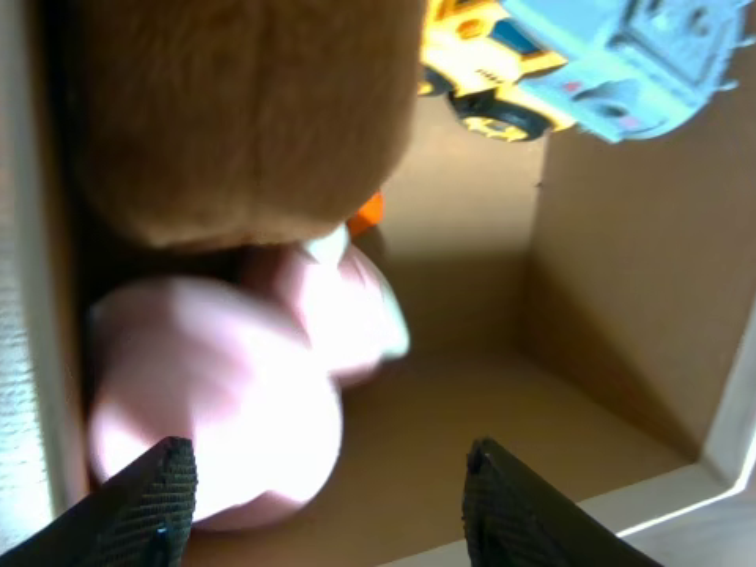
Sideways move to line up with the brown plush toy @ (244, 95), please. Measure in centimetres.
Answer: From here, 1.2 centimetres left.
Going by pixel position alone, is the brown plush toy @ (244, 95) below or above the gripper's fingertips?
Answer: In the frame, the brown plush toy @ (244, 95) is above the gripper's fingertips.
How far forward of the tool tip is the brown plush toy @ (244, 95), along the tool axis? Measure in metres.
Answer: About 0.022 metres along the axis.
